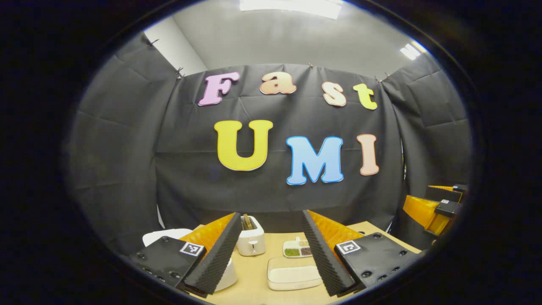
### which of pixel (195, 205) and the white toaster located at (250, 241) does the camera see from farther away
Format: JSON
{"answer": "pixel (195, 205)"}

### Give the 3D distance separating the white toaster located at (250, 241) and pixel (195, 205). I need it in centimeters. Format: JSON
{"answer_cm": 50.7}

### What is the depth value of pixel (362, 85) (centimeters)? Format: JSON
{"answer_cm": 83.7}

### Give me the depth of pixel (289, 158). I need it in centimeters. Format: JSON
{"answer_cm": 81.4}

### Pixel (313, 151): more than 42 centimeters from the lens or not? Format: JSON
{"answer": true}

